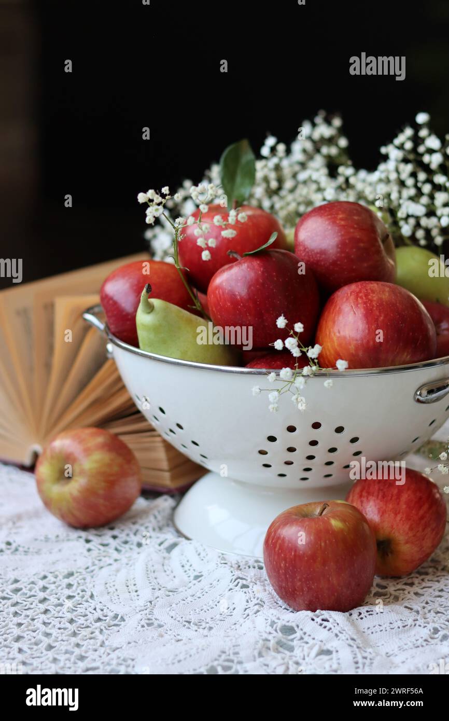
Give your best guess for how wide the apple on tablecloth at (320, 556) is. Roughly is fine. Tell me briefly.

Best guess: 7 cm.

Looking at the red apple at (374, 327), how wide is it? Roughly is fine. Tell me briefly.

Looks like 7 cm.

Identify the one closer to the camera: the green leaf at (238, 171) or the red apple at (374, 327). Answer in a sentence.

Pretty sure it's the red apple.

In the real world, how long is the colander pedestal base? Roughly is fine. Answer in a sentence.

It's 12 cm long.

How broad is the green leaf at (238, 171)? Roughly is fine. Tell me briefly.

About 3 cm across.

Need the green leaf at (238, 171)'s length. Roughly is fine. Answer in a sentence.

That's around 5 cm.

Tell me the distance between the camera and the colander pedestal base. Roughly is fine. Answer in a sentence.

I'd estimate 79 cm.

